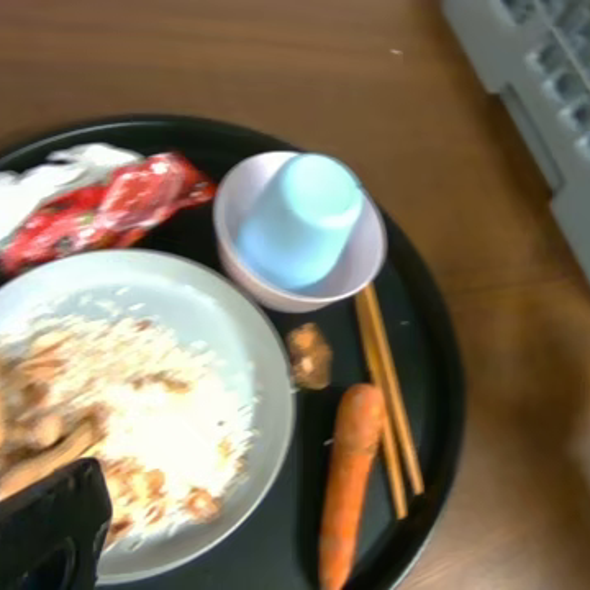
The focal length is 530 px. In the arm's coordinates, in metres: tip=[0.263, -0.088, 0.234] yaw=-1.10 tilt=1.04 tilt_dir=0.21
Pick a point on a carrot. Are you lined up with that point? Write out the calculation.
Carrot: at (363, 410)
Spot straight below the gripper: (186, 559)
Offset right in the image ≈ 0.094 m
Offset up in the image ≈ 0.090 m
Image right, in the arm's axes = (cos(yaw), sin(yaw)) = (cos(-1.10), sin(-1.10)) = (0.454, -0.891)
Image up, in the arm's axes = (-sin(yaw), cos(yaw)) = (0.891, 0.454)
Move = offset right × image right + offset up × image up = 0.094 × (0.454, -0.891) + 0.090 × (0.891, 0.454) = (0.123, -0.043) m
Target = tip + move = (0.263, -0.088) + (0.123, -0.043) = (0.386, -0.131) m
Distance to move = √(0.123² + (-0.043)²) = 0.130 m
Lined up (within 0.02 m)? 0.130 ≥ 0.02, so no
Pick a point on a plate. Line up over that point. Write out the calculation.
Plate: at (115, 284)
Spot straight below the gripper: (186, 559)
Offset right in the image ≈ -0.069 m
Offset up in the image ≈ 0.153 m
Image right, in the arm's axes = (cos(yaw), sin(yaw)) = (cos(-1.10), sin(-1.10)) = (0.454, -0.891)
Image up, in the arm's axes = (-sin(yaw), cos(yaw)) = (0.891, 0.454)
Move = offset right × image right + offset up × image up = -0.069 × (0.454, -0.891) + 0.153 × (0.891, 0.454) = (0.105, 0.131) m
Target = tip + move = (0.263, -0.088) + (0.105, 0.131) = (0.368, 0.043) m
Distance to move = √(0.105² + 0.131²) = 0.168 m
Lined up already (within 0.02 m)? 0.168 ≥ 0.02, so no
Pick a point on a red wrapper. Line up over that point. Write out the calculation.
Red wrapper: at (100, 215)
Spot straight below the gripper: (186, 559)
Offset right in the image ≈ -0.088 m
Offset up in the image ≈ 0.192 m
Image right, in the arm's axes = (cos(yaw), sin(yaw)) = (cos(-1.10), sin(-1.10)) = (0.454, -0.891)
Image up, in the arm's axes = (-sin(yaw), cos(yaw)) = (0.891, 0.454)
Move = offset right × image right + offset up × image up = -0.088 × (0.454, -0.891) + 0.192 × (0.891, 0.454) = (0.131, 0.166) m
Target = tip + move = (0.263, -0.088) + (0.131, 0.166) = (0.394, 0.078) m
Distance to move = √(0.131² + 0.166²) = 0.211 m
Lined up already (within 0.02 m)? 0.211 ≥ 0.02, so no
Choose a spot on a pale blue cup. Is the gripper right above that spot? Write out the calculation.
Pale blue cup: at (297, 223)
Spot straight below the gripper: (186, 559)
Offset right in the image ≈ 0.026 m
Offset up in the image ≈ 0.183 m
Image right, in the arm's axes = (cos(yaw), sin(yaw)) = (cos(-1.10), sin(-1.10)) = (0.454, -0.891)
Image up, in the arm's axes = (-sin(yaw), cos(yaw)) = (0.891, 0.454)
Move = offset right × image right + offset up × image up = 0.026 × (0.454, -0.891) + 0.183 × (0.891, 0.454) = (0.175, 0.060) m
Target = tip + move = (0.263, -0.088) + (0.175, 0.060) = (0.438, -0.028) m
Distance to move = √(0.175² + 0.060²) = 0.185 m
Lined up (within 0.02 m)? 0.185 ≥ 0.02, so no
